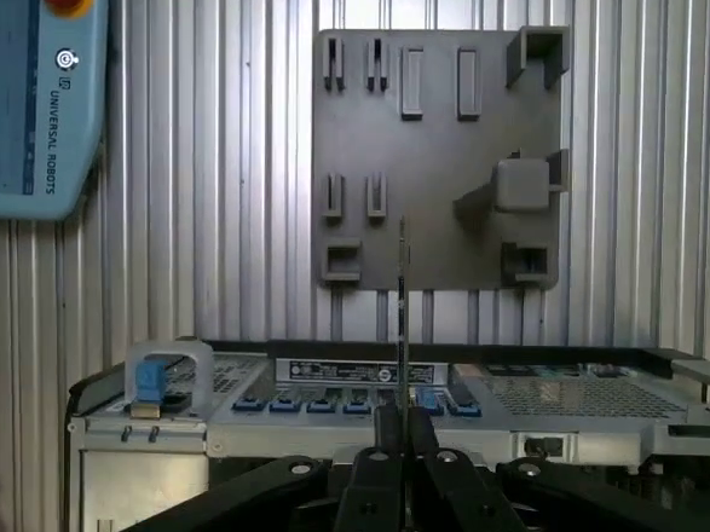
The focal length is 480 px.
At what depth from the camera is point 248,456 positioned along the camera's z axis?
0.791 feet

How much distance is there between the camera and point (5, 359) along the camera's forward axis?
41.0 cm

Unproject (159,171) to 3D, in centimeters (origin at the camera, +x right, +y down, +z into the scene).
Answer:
(-16.6, -8.1, 40.7)

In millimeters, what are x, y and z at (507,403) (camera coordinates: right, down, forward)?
(92, 83, 285)

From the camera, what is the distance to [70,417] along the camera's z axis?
0.244 m

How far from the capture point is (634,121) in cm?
40.5

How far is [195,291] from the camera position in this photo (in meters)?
0.409

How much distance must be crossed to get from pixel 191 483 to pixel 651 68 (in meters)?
0.470

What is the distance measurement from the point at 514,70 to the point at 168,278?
334 millimetres

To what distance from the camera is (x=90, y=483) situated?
245mm

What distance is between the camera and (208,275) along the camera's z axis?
0.408 meters

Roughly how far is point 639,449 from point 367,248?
240mm

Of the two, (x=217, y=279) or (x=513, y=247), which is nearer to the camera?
(x=513, y=247)

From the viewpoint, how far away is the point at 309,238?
40.8cm

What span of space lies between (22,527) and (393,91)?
0.491 meters

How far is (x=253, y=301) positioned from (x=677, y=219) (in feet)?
1.228

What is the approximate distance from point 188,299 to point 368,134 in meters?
0.207

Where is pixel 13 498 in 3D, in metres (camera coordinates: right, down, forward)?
(-0.294, 0.201, 0.409)

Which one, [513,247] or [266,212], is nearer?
[513,247]

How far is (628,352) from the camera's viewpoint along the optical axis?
390 mm
